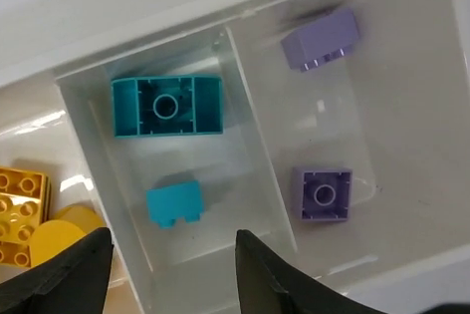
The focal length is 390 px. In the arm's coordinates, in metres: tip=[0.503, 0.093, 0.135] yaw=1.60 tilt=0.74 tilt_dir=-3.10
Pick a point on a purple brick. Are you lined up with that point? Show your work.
Purple brick: pixel (328, 39)
Going straight down, the gripper lands at: (179, 205)
Gap right in the image ≈ 0.083 m
Gap up in the image ≈ 0.093 m
Image right, in the arm's axes = (cos(yaw), sin(yaw)) = (cos(1.60), sin(1.60)) = (-0.029, 1.000)
Image up, in the arm's axes = (-sin(yaw), cos(yaw)) = (-1.000, -0.029)
Move = gap right × image right + gap up × image up = 0.083 × (-0.029, 1.000) + 0.093 × (-1.000, -0.029) = (-0.095, 0.080) m
Goal = tip + move = (0.503, 0.093) + (-0.095, 0.080) = (0.408, 0.173) m
Length of the move = √((-0.095)² + 0.080²) = 0.124 m
Lined up (within 0.02 m)? 0.124 ≥ 0.02, so no
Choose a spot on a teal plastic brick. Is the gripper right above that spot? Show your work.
Teal plastic brick: pixel (150, 106)
Going straight down, the gripper lands at: (179, 205)
Gap right in the image ≈ -0.015 m
Gap up in the image ≈ 0.055 m
Image right, in the arm's axes = (cos(yaw), sin(yaw)) = (cos(1.60), sin(1.60)) = (-0.029, 1.000)
Image up, in the arm's axes = (-sin(yaw), cos(yaw)) = (-1.000, -0.029)
Move = gap right × image right + gap up × image up = -0.015 × (-0.029, 1.000) + 0.055 × (-1.000, -0.029) = (-0.055, -0.017) m
Goal = tip + move = (0.503, 0.093) + (-0.055, -0.017) = (0.448, 0.076) m
Length of the move = √((-0.055)² + (-0.017)²) = 0.058 m
Lined up (within 0.02 m)? 0.058 ≥ 0.02, so no
